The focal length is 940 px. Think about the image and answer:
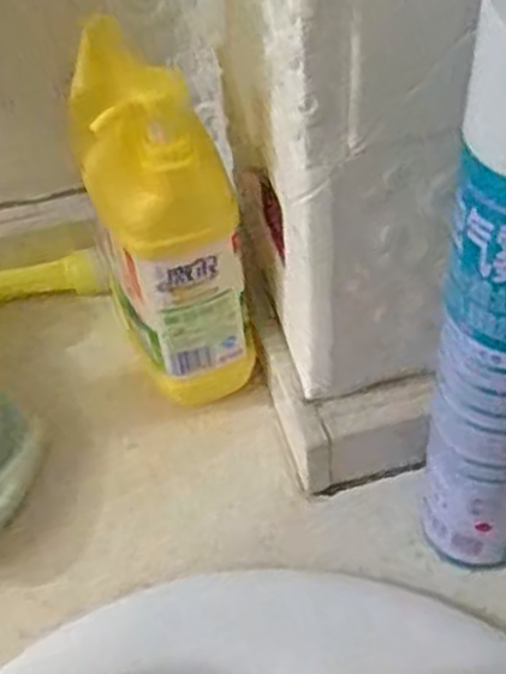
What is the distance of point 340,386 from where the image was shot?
1.825 feet

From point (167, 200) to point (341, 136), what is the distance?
4.24 inches

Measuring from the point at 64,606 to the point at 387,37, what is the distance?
36.2 cm

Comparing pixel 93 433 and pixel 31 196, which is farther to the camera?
pixel 31 196

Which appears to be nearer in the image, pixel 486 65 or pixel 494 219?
pixel 486 65

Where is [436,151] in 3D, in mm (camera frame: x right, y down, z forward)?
(87, -87, 441)

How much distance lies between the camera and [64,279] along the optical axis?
0.699 metres

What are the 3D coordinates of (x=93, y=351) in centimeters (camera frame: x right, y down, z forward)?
(-11.2, 1.0, 66.3)

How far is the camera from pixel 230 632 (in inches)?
20.78

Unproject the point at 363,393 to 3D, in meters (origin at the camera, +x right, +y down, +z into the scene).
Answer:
(0.066, 0.034, 0.560)

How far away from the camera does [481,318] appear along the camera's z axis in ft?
1.266

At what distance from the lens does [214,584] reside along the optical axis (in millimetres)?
542

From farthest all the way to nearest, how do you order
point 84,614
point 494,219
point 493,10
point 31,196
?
point 31,196, point 84,614, point 494,219, point 493,10

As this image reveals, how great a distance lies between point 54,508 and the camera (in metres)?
0.580

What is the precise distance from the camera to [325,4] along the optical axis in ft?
1.211

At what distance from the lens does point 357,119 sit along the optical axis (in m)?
0.415

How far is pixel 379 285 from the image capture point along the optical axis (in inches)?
19.73

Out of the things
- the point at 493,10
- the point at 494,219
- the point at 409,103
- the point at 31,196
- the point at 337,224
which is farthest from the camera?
the point at 31,196

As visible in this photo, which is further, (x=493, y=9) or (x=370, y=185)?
(x=370, y=185)

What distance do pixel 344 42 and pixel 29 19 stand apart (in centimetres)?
28.5

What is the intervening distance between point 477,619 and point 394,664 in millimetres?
53

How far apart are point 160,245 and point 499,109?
0.229 metres

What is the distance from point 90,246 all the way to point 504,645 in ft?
1.297
